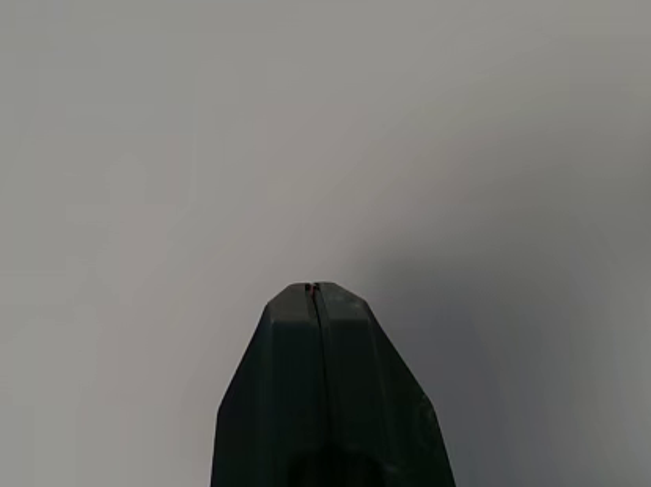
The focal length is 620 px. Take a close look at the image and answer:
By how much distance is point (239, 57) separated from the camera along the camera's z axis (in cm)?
21.3

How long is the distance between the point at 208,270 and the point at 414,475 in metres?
0.136

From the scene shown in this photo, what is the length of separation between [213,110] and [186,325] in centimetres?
7.4

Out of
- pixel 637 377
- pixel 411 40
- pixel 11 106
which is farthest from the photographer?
pixel 11 106

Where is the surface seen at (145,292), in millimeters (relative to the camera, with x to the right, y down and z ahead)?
(-61, 17, 207)

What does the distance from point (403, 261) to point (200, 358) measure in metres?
0.071

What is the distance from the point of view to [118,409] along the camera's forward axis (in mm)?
200

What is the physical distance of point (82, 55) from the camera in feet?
0.812

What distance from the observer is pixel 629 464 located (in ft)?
0.467

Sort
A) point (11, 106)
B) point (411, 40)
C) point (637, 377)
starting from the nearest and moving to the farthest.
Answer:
point (637, 377) < point (411, 40) < point (11, 106)

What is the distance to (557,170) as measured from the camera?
0.165 metres

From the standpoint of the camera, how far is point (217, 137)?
0.209 meters

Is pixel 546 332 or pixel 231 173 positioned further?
pixel 231 173

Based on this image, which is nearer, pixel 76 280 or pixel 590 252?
pixel 590 252

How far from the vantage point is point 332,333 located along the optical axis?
3.73 inches

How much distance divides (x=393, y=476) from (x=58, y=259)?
0.627 feet

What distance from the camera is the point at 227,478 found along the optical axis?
7.6 centimetres

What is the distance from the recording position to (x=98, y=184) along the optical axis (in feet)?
0.746

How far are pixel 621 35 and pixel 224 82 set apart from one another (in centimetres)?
11.9

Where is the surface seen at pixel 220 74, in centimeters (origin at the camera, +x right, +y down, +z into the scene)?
(-3.6, -5.8, 21.5)

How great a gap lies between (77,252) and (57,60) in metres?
0.088

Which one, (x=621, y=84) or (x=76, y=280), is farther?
(x=76, y=280)

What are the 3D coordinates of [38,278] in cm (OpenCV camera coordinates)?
(-11.1, 1.3, 22.9)
